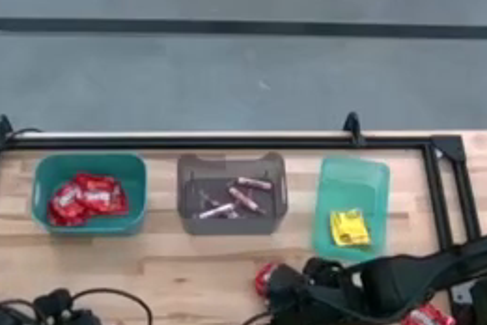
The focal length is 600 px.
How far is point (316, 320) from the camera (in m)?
0.71
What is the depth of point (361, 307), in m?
0.72
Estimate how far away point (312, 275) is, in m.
0.88
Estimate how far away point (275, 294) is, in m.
0.80
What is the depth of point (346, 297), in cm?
73.2
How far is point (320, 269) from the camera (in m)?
0.89
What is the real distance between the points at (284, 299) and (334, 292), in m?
0.06
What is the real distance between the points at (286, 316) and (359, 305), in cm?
8.9
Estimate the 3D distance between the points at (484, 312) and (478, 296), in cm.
2.6
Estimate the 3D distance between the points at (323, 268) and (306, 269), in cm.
2.8
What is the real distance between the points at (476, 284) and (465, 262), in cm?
25.1
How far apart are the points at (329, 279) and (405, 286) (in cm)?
19.9
